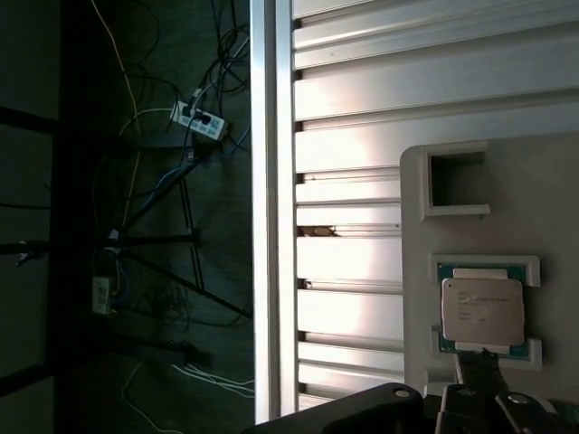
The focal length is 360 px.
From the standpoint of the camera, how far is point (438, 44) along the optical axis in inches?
7.95

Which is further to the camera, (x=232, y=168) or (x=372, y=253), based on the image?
(x=232, y=168)

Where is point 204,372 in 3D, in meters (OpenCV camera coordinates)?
(-0.226, 0.403, 0.959)

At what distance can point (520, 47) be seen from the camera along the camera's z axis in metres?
0.192

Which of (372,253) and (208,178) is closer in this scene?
(372,253)

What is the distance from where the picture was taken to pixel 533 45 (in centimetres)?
19.1

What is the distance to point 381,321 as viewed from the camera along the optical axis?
21.9cm

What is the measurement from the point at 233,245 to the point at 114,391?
590 millimetres

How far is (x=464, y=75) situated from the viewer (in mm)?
198

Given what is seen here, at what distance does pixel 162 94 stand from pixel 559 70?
3.195 ft

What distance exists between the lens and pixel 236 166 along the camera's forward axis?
935 millimetres

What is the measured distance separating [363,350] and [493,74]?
0.177 m

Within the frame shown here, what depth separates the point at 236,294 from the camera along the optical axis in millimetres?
936

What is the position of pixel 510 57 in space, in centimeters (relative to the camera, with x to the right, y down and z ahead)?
(12.1, -9.0, 19.4)

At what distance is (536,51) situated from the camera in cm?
19.0

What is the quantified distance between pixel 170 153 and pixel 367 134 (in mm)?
866

